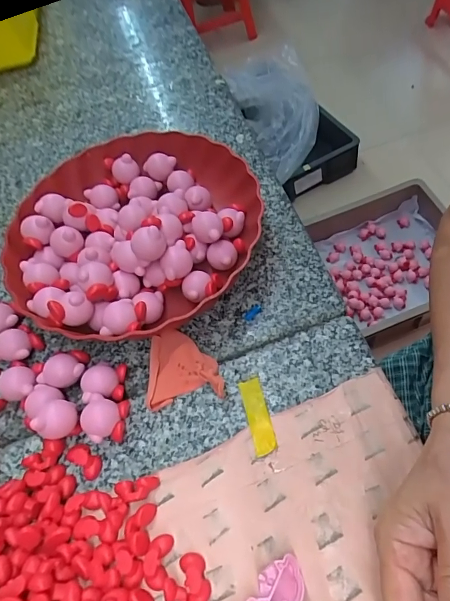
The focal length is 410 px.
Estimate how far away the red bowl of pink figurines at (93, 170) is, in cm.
40.3
